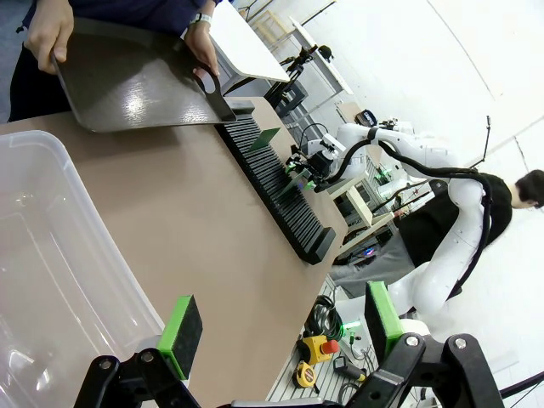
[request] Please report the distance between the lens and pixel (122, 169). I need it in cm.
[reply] 47.2 centimeters.
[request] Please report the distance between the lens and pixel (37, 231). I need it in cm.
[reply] 31.1 centimeters.
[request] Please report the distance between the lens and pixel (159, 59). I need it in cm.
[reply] 58.2 centimeters.
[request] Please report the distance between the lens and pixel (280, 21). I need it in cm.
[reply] 312.7 centimeters.
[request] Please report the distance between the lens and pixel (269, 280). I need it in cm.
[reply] 64.7 centimeters.
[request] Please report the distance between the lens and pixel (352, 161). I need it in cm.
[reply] 94.1 centimeters.
